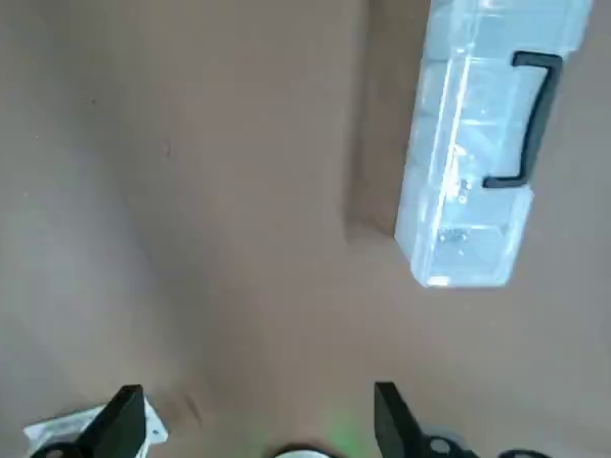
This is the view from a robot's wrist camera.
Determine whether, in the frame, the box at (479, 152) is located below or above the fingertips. above
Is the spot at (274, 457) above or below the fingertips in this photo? below
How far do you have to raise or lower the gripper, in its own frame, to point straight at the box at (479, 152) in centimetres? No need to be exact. up by 12 cm
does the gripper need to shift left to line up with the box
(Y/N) N
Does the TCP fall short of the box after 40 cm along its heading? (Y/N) N
